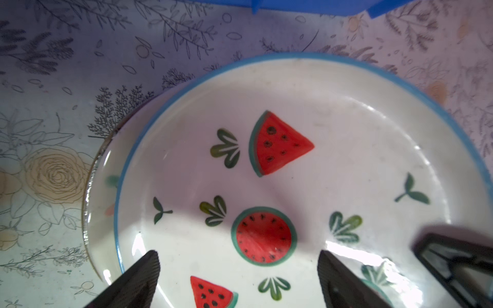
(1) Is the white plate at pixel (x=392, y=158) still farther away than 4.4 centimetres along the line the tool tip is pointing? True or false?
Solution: False.
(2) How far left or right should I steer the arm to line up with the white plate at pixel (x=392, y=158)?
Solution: 8.1 centimetres right.
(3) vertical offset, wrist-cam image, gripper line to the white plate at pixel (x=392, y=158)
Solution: 4.9 centimetres up.
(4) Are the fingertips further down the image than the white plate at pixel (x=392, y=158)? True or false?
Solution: True.
